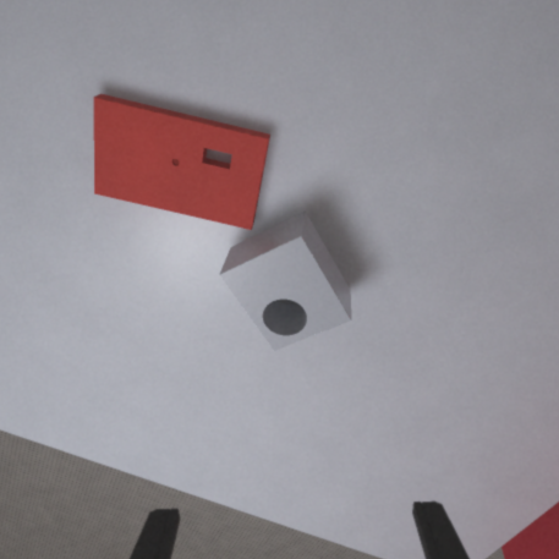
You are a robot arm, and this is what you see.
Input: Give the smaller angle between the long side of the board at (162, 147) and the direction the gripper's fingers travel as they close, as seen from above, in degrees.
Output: 13
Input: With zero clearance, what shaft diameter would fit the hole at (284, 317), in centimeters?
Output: 3.6
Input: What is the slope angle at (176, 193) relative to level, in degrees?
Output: 0
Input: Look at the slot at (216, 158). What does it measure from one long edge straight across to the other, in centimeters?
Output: 1.2
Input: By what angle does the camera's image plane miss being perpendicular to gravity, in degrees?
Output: 31
